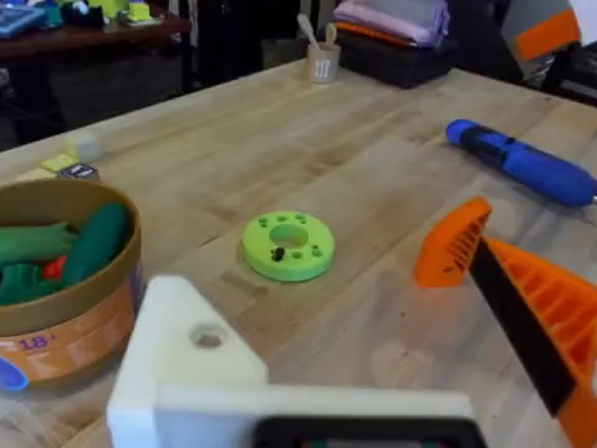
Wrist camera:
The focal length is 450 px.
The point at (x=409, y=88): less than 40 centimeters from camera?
no
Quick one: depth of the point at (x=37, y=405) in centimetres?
about 29.6 centimeters
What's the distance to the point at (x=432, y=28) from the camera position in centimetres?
about 80.6 centimeters
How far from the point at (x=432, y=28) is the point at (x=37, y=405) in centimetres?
about 80.0 centimeters
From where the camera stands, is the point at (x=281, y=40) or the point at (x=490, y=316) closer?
the point at (x=490, y=316)
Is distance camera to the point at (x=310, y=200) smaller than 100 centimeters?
yes
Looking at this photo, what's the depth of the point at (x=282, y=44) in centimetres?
about 250.3 centimeters
